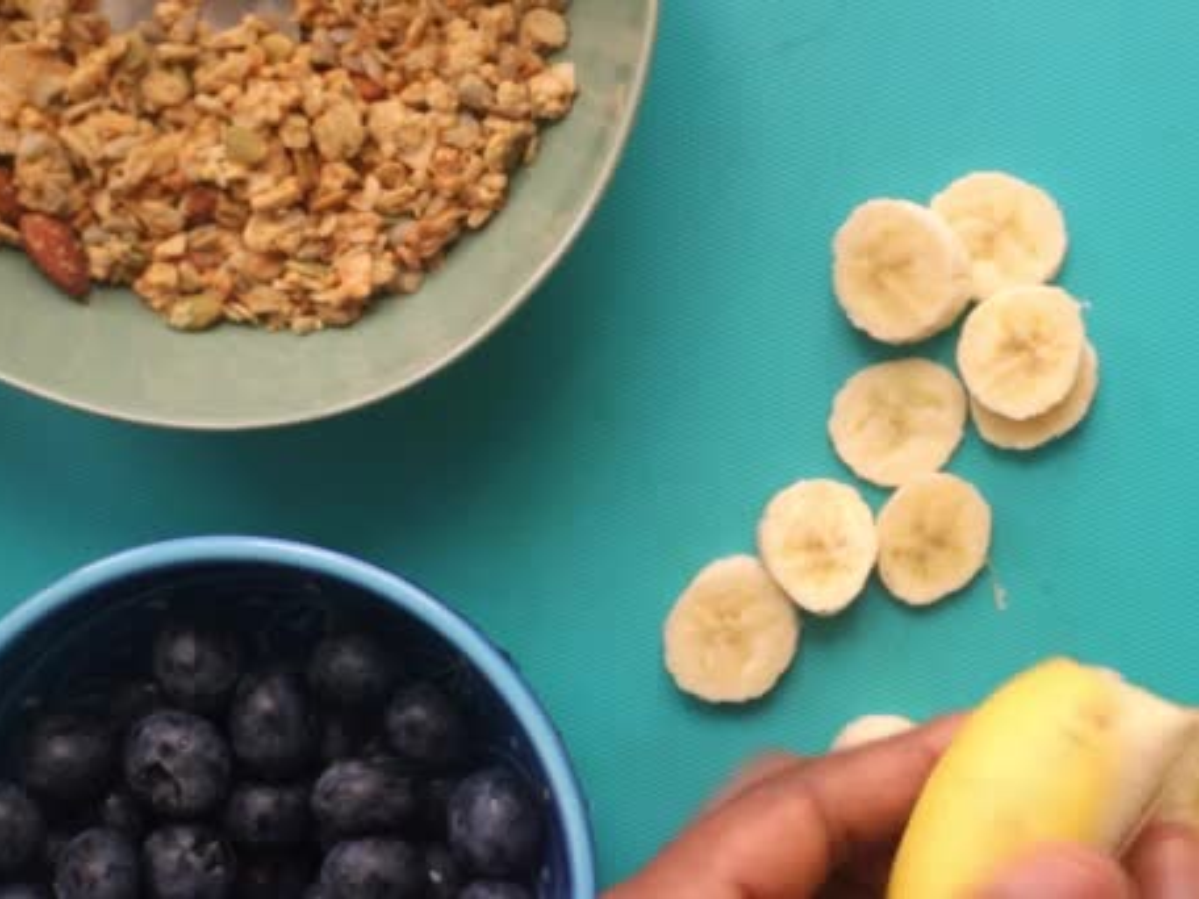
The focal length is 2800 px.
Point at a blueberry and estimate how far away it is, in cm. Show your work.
Position in the image: (495, 824)
Opposite edges: (477, 771), (514, 876)
Size in the image = √((514 - 477)² + (876 - 771)²) = 111 px
Physical size ≈ 2.0 cm
Depth = focal length · physical size / size in the image = 2800 · 2.0 / 111 = 50.5 cm
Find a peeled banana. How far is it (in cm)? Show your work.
Position in the image: (729, 632)
Opposite edges: (703, 697), (758, 563)
Size in the image = √((758 - 703)² + (697 - 563)²) = 145 px
Physical size ≈ 2.7 cm
Depth = focal length · physical size / size in the image = 2800 · 2.7 / 145 = 52.1 cm
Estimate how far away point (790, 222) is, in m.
0.535
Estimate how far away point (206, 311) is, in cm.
51.1
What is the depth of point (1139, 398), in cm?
53.8
